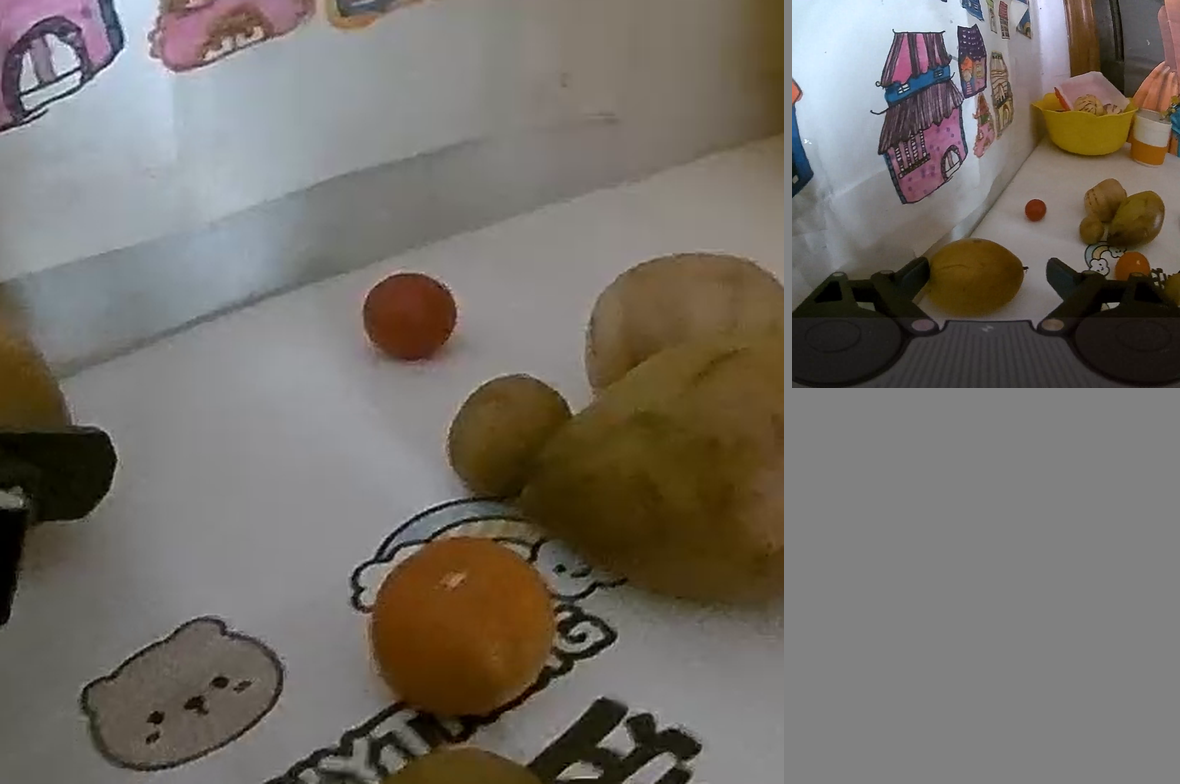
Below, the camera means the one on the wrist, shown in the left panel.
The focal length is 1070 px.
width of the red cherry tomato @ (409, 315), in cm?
~2.6 cm
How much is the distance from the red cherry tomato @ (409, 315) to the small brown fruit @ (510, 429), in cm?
~6.8 cm
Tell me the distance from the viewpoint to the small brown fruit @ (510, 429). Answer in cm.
~22.8 cm
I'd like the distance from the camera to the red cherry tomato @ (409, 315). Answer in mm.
~280 mm
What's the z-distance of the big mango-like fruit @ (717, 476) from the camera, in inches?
~7.3 in
